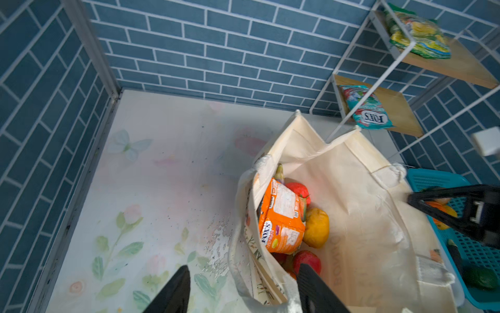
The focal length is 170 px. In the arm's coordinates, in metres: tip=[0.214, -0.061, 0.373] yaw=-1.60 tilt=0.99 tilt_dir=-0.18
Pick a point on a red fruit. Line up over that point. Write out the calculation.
Red fruit: pixel (304, 257)
Where the gripper would land: (205, 274)
Gap right in the picture ≈ 0.203 m
Gap up in the picture ≈ 0.029 m
Picture right, in the arm's axes = (cos(yaw), sin(yaw)) = (cos(-1.60), sin(-1.60)) = (-0.029, -1.000)
Picture up, in the arm's axes = (-sin(yaw), cos(yaw)) = (1.000, -0.029)
Move = gap right * picture right + gap up * picture up = 0.203 * (-0.029, -1.000) + 0.029 * (1.000, -0.029) = (0.023, -0.204) m
Target = tip + move = (0.214, -0.061) + (0.023, -0.204) = (0.237, -0.265) m
Distance to move = sqrt(0.023^2 + (-0.204)^2) = 0.205 m
Lined up before the move (within 0.02 m)? 0.205 >= 0.02, so no
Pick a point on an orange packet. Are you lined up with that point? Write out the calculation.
Orange packet: pixel (282, 227)
Where the gripper would land: (205, 274)
Gap right in the picture ≈ 0.125 m
Gap up in the picture ≈ 0.070 m
Picture right, in the arm's axes = (cos(yaw), sin(yaw)) = (cos(-1.60), sin(-1.60)) = (-0.029, -1.000)
Picture up, in the arm's axes = (-sin(yaw), cos(yaw)) = (1.000, -0.029)
Move = gap right * picture right + gap up * picture up = 0.125 * (-0.029, -1.000) + 0.070 * (1.000, -0.029) = (0.066, -0.127) m
Target = tip + move = (0.214, -0.061) + (0.066, -0.127) = (0.280, -0.188) m
Distance to move = sqrt(0.066^2 + (-0.127)^2) = 0.143 m
Lined up (within 0.02 m)? 0.143 >= 0.02, so no
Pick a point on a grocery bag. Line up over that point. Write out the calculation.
Grocery bag: pixel (367, 253)
Where the gripper would land: (205, 274)
Gap right in the picture ≈ 0.279 m
Gap up in the picture ≈ 0.028 m
Picture right, in the arm's axes = (cos(yaw), sin(yaw)) = (cos(-1.60), sin(-1.60)) = (-0.029, -1.000)
Picture up, in the arm's axes = (-sin(yaw), cos(yaw)) = (1.000, -0.029)
Move = gap right * picture right + gap up * picture up = 0.279 * (-0.029, -1.000) + 0.028 * (1.000, -0.029) = (0.020, -0.280) m
Target = tip + move = (0.214, -0.061) + (0.020, -0.280) = (0.234, -0.341) m
Distance to move = sqrt(0.020^2 + (-0.280)^2) = 0.281 m
Lined up before the move (within 0.02 m)? 0.281 >= 0.02, so no
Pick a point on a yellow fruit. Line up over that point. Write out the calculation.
Yellow fruit: pixel (316, 233)
Where the gripper would land: (205, 274)
Gap right in the picture ≈ 0.228 m
Gap up in the picture ≈ 0.072 m
Picture right, in the arm's axes = (cos(yaw), sin(yaw)) = (cos(-1.60), sin(-1.60)) = (-0.029, -1.000)
Picture up, in the arm's axes = (-sin(yaw), cos(yaw)) = (1.000, -0.029)
Move = gap right * picture right + gap up * picture up = 0.228 * (-0.029, -1.000) + 0.072 * (1.000, -0.029) = (0.065, -0.230) m
Target = tip + move = (0.214, -0.061) + (0.065, -0.230) = (0.279, -0.291) m
Distance to move = sqrt(0.065^2 + (-0.230)^2) = 0.239 m
Lined up before the move (within 0.02 m)? 0.239 >= 0.02, so no
